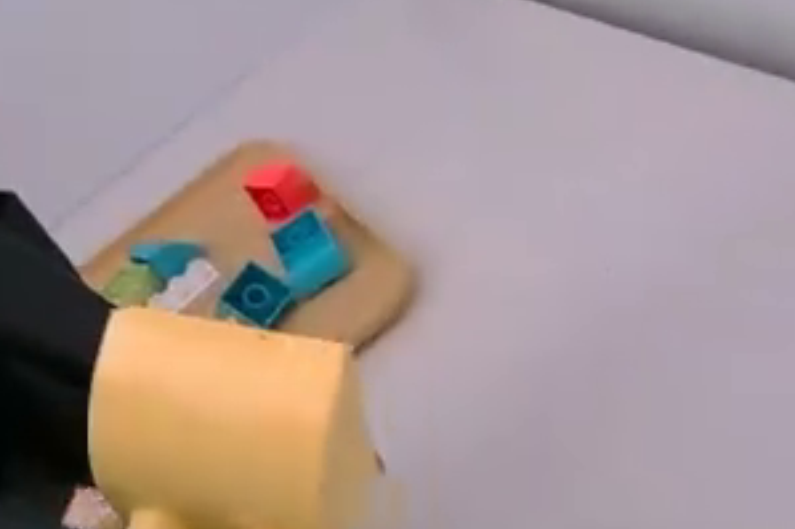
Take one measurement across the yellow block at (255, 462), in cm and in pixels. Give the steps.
True size ≈ 4.0 cm
Endpoints: (92, 417), (369, 494)
Size in pixels = √((369 − 92)² + (494 − 417)²) = 288 px
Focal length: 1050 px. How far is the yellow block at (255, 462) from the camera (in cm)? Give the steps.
Depth = focal length × true size / size in pixels = 1050 × 4.0 / 288 = 14.6 cm
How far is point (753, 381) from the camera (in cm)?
38.8
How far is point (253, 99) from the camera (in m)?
0.837
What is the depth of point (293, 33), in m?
0.875
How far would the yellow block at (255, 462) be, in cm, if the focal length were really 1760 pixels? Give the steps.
Depth = focal length × true size / size in pixels = 1760 × 4.0 / 288 = 24.4 cm
